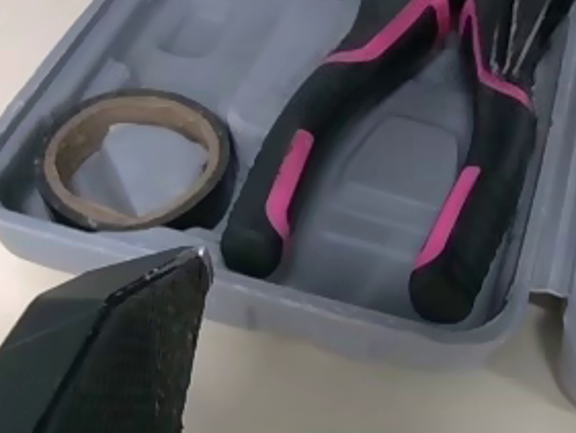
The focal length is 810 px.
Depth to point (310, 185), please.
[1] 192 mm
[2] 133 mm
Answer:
1
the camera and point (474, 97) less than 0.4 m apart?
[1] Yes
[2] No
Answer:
1
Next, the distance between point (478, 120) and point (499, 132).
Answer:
8 mm
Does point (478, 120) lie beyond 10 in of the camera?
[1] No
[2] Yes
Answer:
1
